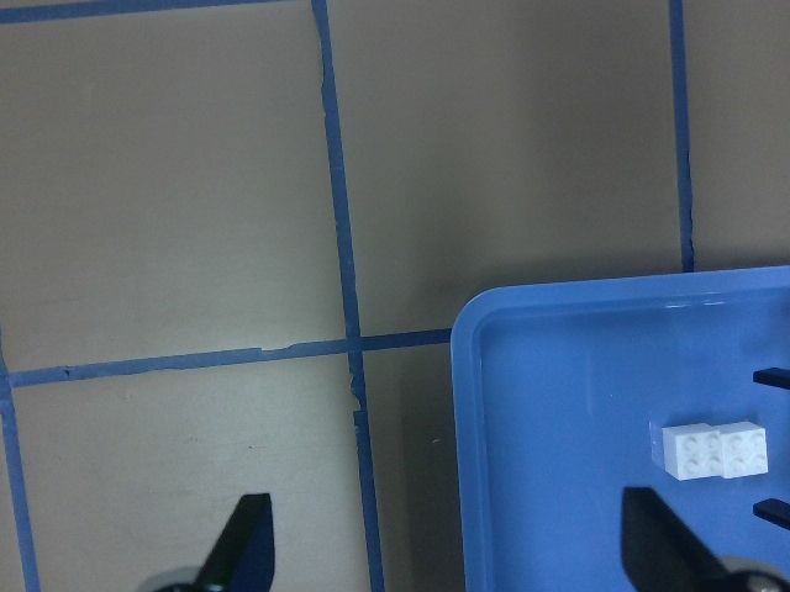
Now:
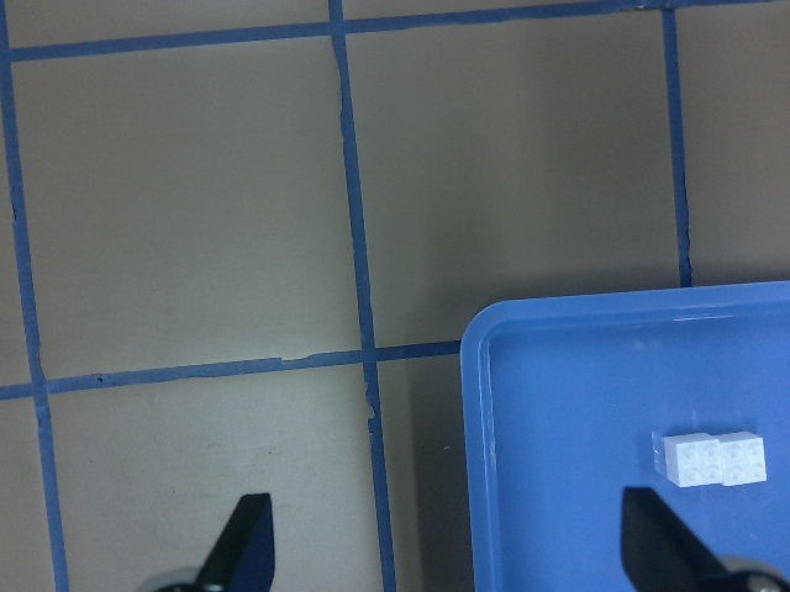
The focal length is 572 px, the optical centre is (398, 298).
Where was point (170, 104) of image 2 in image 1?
[137, 74]
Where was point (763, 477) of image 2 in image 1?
[764, 469]
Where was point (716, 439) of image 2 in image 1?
[717, 430]
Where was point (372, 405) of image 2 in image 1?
[358, 396]
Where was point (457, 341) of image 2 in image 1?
[447, 329]
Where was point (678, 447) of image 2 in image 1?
[677, 438]
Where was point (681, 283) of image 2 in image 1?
[684, 267]
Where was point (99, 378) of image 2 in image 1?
[65, 370]
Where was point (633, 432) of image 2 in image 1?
[631, 423]
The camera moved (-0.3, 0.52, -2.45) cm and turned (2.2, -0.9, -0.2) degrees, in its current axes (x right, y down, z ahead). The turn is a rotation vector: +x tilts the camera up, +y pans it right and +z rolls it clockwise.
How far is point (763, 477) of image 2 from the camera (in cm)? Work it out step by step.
Match in image 1: (764, 469)
Lens distortion: small
Without the rotation = (764, 469) rotated by (-2.2, 0.9, 0.2) degrees = (781, 496)
Disparity in y = 496 − 477 = 19 px
Pixels from centre = 496 − 298 = 198 px
Depth = (focal length × move down − pixels from centre × move ahead) / disparity = (572 × 0.52 − 198 × (-2.45)) / 19 = (297.44 − (-485.1)) / 19 = 782.54 / 19 = 41.2 cm
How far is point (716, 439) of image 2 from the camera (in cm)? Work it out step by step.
Match in image 1: (717, 430)
Lens distortion: small
Without the rotation = (717, 430) rotated by (-2.2, 0.9, 0.2) degrees = (732, 456)
Disparity in y = 456 − 439 = 17 px
Pixels from centre = 456 − 298 = 158 px
Depth = (focal length × move down − pixels from centre × move ahead) / disparity = (572 × 0.52 − 158 × (-2.45)) / 17 = (297.44 − (-387.1)) / 17 = 684.54 / 17 = 40.3 cm
